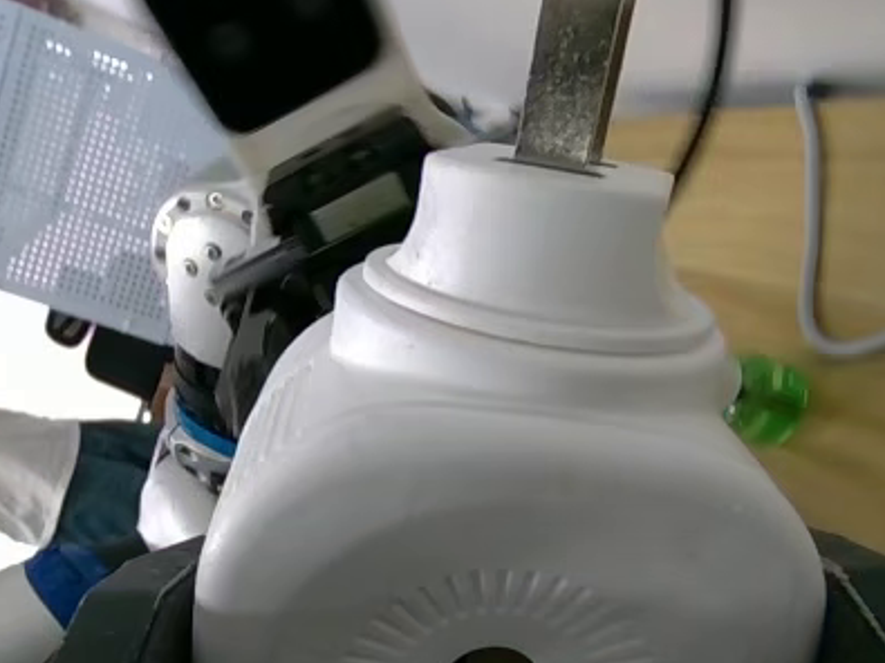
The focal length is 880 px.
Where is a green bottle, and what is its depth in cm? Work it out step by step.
Pixel: (771, 399)
Edges: (758, 443), (779, 361)
Span in pixels = sqrt((779 - 758)**2 + (443 - 361)**2) = 85 px
True span ~ 4.2 cm
Depth = focal length * true span / span in pixels = 880 * 4.2 / 85 = 43.5 cm
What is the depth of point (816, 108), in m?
0.481
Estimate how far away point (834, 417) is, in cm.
42.0
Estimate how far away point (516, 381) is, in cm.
7.4
